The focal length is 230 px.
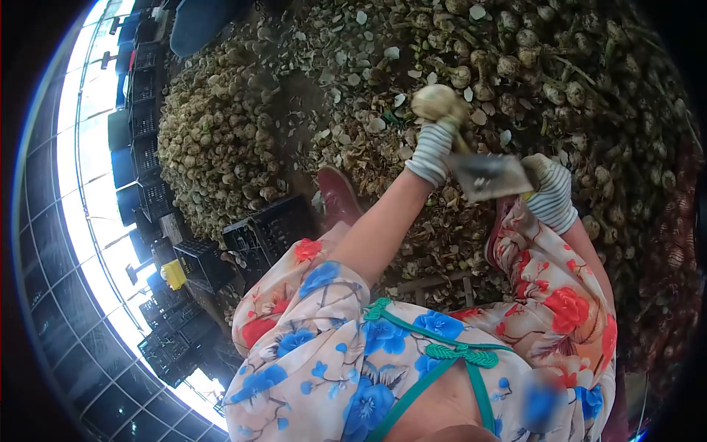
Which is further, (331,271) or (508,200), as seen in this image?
(508,200)

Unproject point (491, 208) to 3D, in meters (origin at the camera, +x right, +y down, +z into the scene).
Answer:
(0.302, -0.037, 0.501)

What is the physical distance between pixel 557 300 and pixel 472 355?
0.102 meters

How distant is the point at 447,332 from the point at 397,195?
7.34 inches

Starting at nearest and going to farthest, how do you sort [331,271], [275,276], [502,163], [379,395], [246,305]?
[379,395]
[502,163]
[331,271]
[246,305]
[275,276]

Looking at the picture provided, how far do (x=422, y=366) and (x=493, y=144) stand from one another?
0.463m

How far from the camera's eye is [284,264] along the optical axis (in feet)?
1.467

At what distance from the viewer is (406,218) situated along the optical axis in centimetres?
31.9

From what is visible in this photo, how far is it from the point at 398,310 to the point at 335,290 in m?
0.080

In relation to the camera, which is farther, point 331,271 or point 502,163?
point 331,271

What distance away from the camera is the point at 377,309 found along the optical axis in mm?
243

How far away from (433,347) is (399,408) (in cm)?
6.6

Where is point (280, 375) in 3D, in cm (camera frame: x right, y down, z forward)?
(-7.2, 12.4, 14.2)

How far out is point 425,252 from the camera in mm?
615

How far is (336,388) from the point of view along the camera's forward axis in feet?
0.437

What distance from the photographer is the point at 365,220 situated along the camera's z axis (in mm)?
313

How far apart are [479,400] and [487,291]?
1.676ft

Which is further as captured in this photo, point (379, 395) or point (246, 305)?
point (246, 305)

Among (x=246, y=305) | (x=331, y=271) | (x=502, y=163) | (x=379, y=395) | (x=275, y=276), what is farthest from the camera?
(x=275, y=276)

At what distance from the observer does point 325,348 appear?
16.7 centimetres

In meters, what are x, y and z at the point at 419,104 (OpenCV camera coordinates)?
(0.066, -0.156, 0.264)

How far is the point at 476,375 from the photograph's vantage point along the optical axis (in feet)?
0.486

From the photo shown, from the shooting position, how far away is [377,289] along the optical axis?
727 millimetres
